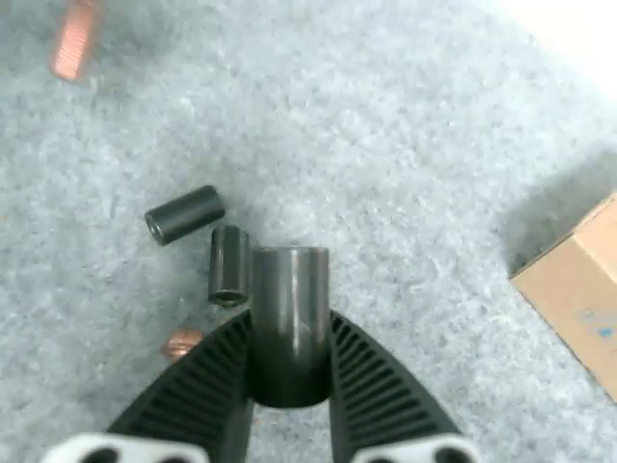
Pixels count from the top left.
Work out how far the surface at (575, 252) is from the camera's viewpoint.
It's roughly 20.5 cm from the lens.
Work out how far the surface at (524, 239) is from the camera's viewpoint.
It's roughly 26.4 cm from the lens.
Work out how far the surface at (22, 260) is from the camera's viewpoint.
It's roughly 18.5 cm from the lens.
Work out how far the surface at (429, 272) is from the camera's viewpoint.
It's roughly 23.3 cm from the lens.
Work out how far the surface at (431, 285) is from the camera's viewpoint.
It's roughly 22.8 cm from the lens.
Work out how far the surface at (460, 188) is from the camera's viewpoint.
It's roughly 27.3 cm from the lens.
